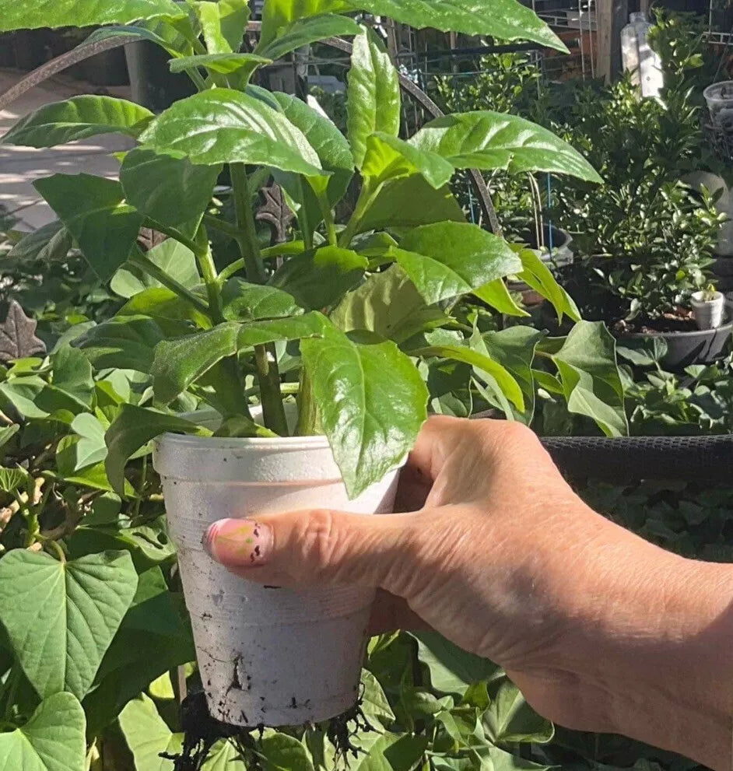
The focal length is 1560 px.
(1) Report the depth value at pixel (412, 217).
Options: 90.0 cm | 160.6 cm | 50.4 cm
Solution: 50.4 cm
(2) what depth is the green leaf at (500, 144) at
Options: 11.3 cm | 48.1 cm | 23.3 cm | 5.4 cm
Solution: 48.1 cm
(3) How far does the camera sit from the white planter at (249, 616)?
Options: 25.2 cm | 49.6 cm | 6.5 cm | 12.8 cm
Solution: 49.6 cm
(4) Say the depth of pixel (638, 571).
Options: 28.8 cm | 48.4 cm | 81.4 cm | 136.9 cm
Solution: 48.4 cm
